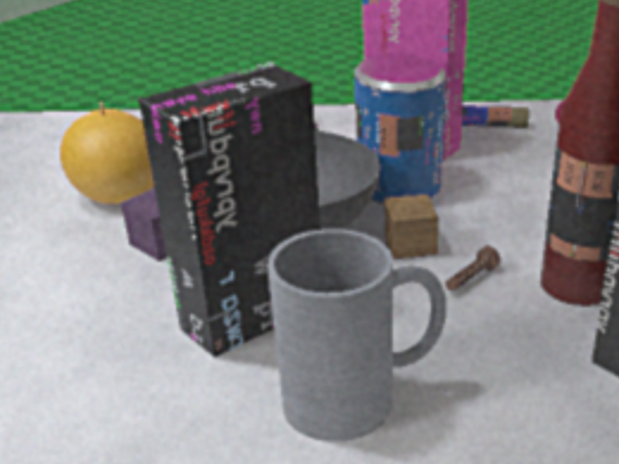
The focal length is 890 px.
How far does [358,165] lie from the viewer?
752mm

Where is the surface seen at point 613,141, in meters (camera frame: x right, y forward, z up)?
(0.196, 0.561, 0.060)

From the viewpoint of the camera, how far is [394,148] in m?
0.734

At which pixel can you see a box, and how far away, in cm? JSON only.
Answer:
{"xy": [232, 193], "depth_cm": 55.7}

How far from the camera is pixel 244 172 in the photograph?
55.6 cm

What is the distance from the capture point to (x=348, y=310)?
0.477 m

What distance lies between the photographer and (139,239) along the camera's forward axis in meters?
0.714

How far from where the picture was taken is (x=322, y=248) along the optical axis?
533 mm

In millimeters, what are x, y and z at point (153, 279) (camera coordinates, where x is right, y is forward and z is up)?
(-114, 687, -37)

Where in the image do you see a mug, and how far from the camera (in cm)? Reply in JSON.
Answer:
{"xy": [341, 331], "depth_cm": 48.4}

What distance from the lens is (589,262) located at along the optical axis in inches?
23.99

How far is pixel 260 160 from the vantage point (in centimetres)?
56.0
